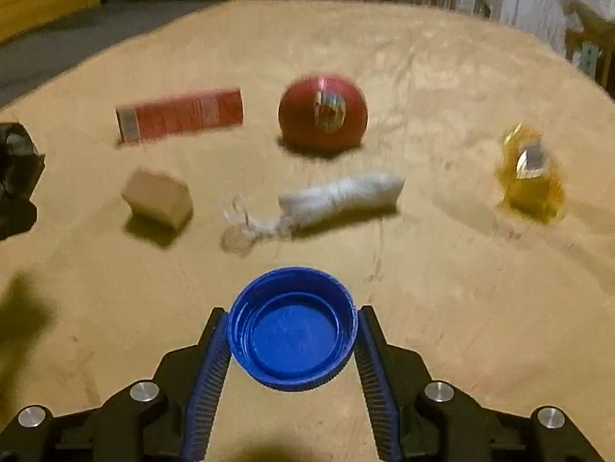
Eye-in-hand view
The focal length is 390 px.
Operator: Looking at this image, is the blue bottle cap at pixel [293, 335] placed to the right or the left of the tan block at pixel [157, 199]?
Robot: right
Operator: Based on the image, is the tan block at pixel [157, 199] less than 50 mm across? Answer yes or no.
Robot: yes
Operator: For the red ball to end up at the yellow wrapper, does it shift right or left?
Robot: right
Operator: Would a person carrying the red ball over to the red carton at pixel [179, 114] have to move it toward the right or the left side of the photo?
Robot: left
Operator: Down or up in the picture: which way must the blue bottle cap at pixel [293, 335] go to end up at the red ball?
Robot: up
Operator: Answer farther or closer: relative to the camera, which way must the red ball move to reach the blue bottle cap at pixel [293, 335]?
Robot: closer
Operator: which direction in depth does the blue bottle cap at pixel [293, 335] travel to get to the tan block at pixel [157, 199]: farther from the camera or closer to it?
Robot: farther
